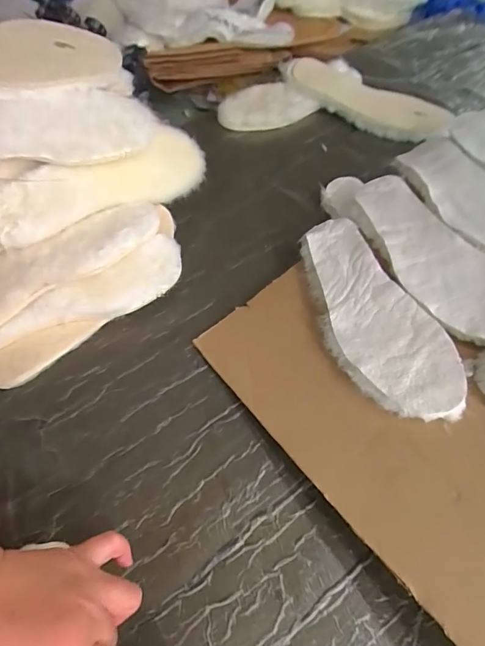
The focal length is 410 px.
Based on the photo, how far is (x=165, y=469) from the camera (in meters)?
0.398

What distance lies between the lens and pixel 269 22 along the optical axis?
827 millimetres

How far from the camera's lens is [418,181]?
20.29 inches

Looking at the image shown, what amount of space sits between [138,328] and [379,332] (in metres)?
0.272

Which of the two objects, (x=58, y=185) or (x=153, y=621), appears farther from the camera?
(x=58, y=185)

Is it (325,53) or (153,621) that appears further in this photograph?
(325,53)

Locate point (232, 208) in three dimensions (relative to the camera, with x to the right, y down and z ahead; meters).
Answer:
(-0.015, -0.165, 0.586)

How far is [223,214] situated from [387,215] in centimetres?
22.1

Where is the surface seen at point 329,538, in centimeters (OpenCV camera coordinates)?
(7.8, 19.5, 36.6)

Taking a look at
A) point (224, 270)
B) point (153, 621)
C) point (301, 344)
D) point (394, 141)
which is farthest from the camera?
point (394, 141)

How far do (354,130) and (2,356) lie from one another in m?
0.624

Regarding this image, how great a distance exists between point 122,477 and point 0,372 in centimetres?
19.2

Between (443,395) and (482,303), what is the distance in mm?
112

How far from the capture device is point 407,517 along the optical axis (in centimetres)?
33.2

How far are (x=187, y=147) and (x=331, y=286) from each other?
0.825 ft

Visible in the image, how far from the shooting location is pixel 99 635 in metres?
0.256

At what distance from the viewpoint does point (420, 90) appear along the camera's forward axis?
0.698 m

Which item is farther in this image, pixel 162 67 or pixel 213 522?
pixel 162 67

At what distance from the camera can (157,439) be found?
1.356 feet

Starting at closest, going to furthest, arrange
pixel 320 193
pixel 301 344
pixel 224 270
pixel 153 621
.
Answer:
1. pixel 153 621
2. pixel 301 344
3. pixel 224 270
4. pixel 320 193

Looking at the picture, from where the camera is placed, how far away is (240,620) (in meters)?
0.334

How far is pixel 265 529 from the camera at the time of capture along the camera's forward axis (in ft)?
1.220

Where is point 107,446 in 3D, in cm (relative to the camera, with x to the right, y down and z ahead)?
(-13.5, 12.4, 40.8)
